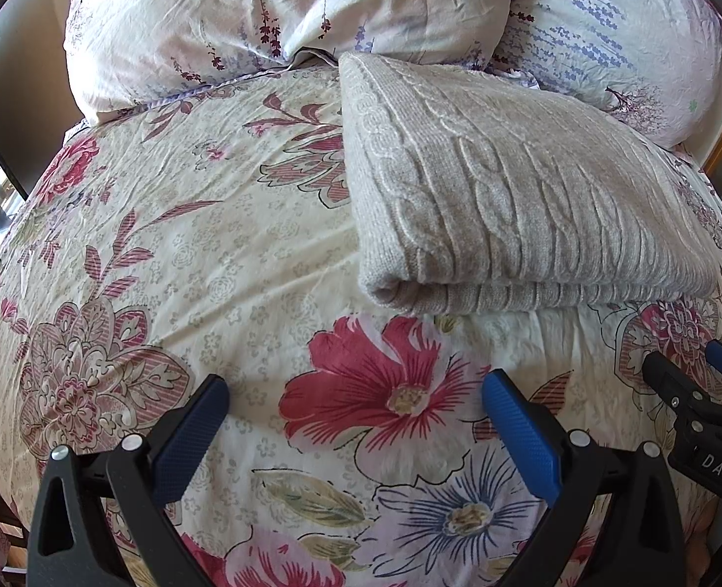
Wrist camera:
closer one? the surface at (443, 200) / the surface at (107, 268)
The surface at (443, 200).
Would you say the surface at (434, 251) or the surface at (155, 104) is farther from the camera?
The surface at (155, 104).
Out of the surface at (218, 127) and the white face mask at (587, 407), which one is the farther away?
This photo doesn't show any white face mask.
